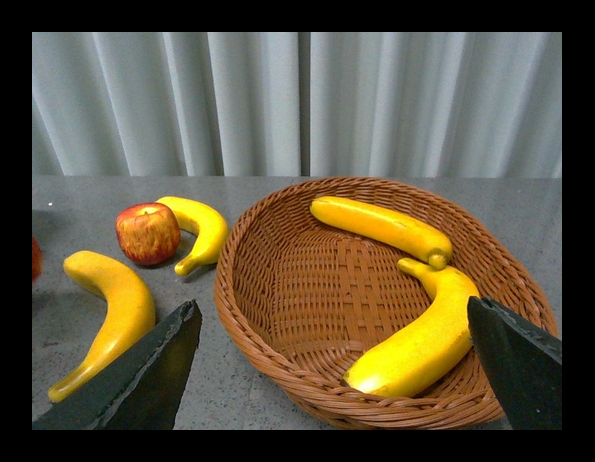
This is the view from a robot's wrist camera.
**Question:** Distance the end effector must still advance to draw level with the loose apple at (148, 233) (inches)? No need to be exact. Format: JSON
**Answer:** {"value_in": 9}

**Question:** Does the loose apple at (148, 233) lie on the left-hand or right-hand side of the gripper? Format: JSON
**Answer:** {"value": "left"}

